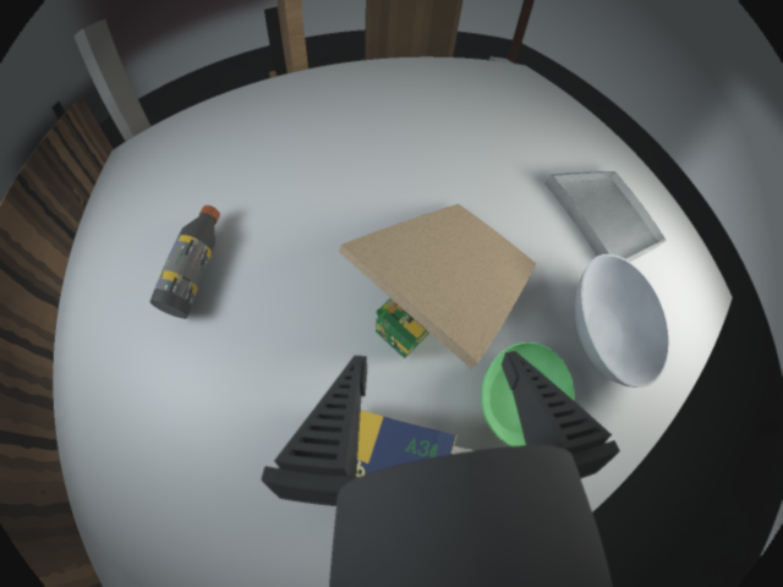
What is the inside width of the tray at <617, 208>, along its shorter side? around 18.6cm
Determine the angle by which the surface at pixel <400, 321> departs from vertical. around 89°
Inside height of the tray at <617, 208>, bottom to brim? around 2.0cm
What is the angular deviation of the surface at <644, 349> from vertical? around 42°
